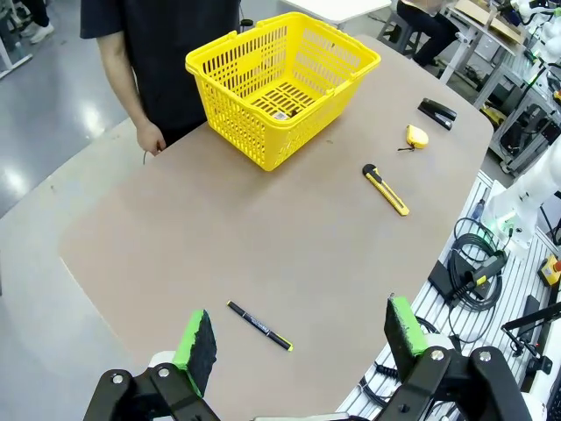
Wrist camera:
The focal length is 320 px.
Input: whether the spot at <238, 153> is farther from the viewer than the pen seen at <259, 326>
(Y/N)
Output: Y
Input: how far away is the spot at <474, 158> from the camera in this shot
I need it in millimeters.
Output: Somewhere near 795 mm.
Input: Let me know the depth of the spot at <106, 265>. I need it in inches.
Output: 20.5 in from the camera.
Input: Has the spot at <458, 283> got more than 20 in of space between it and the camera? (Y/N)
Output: Y
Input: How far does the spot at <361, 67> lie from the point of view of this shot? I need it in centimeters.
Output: The depth is 64.9 cm.
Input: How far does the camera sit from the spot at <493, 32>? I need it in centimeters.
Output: The camera is 156.8 cm from the spot at <493, 32>.
